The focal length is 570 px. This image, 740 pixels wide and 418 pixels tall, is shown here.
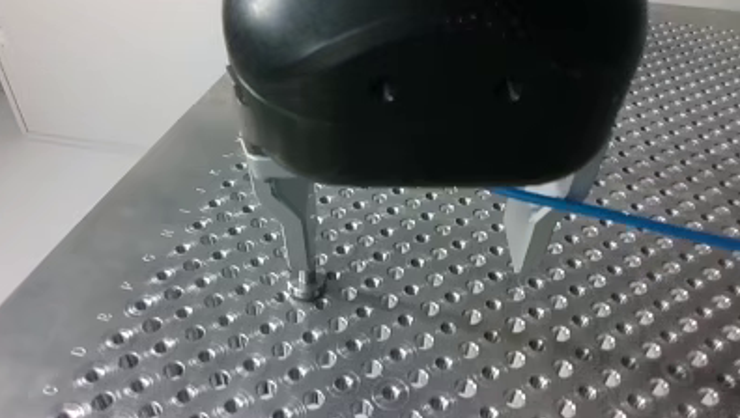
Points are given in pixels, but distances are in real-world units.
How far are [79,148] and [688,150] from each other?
5.281ft

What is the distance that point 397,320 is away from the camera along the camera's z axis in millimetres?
264

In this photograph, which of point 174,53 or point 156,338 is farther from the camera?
point 174,53

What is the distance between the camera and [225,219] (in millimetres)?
319

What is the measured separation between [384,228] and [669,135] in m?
0.238

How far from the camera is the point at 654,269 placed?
300 mm

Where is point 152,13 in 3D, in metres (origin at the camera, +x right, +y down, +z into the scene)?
(-0.497, -0.446, 1.313)

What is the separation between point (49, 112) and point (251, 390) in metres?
1.615

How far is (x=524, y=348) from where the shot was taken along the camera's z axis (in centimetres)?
25.5

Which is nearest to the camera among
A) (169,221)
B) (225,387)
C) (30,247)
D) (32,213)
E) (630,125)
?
(225,387)

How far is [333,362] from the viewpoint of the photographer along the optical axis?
245mm

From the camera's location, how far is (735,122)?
43.2 centimetres

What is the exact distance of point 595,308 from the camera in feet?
0.917

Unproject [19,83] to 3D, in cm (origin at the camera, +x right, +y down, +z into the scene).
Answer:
(-93.6, -33.7, 153.0)

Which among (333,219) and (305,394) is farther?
(333,219)

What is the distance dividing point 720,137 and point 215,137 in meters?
0.358

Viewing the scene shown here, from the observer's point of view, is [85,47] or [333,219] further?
[85,47]

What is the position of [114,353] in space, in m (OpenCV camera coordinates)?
(-0.109, 0.062, 0.242)

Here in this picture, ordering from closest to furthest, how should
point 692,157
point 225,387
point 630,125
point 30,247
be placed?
1. point 225,387
2. point 692,157
3. point 630,125
4. point 30,247

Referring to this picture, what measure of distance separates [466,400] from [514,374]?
0.027 m

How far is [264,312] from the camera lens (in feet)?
0.868

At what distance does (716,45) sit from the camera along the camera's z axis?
0.555m

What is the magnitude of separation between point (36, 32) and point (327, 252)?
1.448 metres
